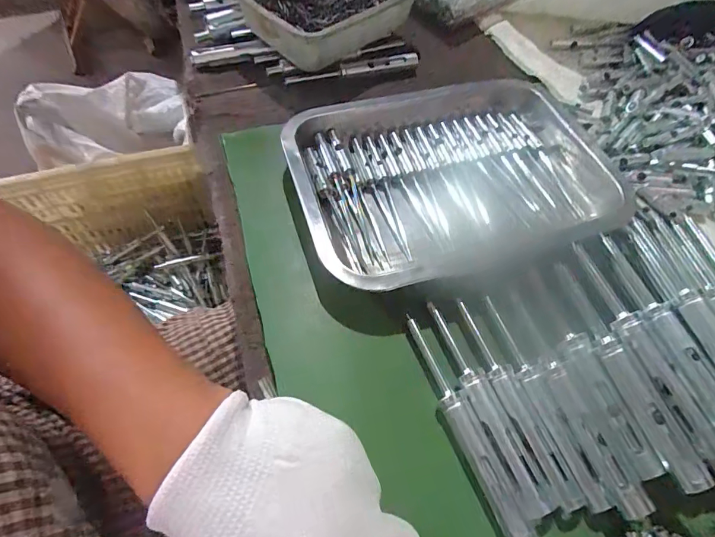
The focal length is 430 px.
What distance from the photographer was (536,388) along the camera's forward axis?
0.926ft

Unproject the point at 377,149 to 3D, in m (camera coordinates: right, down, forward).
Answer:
(0.018, -0.107, 0.390)

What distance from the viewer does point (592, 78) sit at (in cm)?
47.1

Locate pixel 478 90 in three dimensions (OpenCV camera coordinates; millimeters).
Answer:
(115, -170, 415)

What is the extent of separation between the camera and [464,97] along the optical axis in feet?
1.364

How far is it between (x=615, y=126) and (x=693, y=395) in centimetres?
27.8

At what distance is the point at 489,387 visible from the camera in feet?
0.925

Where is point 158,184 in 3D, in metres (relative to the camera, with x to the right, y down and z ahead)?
(-0.379, -0.160, 0.826)

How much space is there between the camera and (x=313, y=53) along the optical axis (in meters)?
0.421

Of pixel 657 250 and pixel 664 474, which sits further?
pixel 657 250

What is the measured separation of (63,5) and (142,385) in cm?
200.4

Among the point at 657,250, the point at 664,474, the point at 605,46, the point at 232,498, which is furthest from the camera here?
the point at 605,46

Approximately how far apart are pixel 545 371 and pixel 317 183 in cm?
21.7

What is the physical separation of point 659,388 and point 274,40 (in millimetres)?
444

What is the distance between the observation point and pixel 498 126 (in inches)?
16.36

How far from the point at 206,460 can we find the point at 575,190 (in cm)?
37.7

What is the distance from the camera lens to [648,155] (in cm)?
40.5

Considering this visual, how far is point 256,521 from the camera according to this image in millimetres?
182

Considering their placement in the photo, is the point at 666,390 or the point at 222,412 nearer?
the point at 222,412

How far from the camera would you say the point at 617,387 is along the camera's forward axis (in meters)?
0.264

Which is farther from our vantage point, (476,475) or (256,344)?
(256,344)

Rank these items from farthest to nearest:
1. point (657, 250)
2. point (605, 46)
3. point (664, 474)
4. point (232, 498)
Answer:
point (605, 46)
point (657, 250)
point (664, 474)
point (232, 498)

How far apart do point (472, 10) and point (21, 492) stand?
607 millimetres
